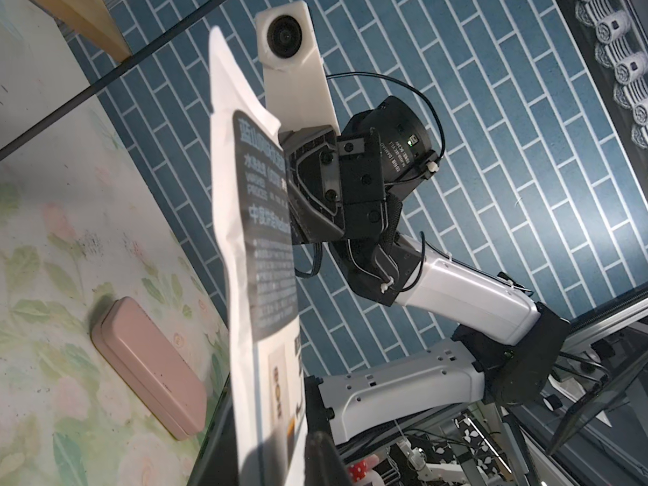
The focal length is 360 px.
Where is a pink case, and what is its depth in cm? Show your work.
Location: (131, 342)
Opposite edges: (107, 313), (202, 429)
Apparent size = sqrt((202 - 107)**2 + (429 - 313)**2) = 150 px
True size ~ 15.9 cm
Depth = focal length * true size / apparent size = 360 * 15.9 / 150 = 38.2 cm
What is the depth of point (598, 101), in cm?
69.0
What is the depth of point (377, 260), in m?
0.321
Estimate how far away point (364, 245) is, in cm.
31.8
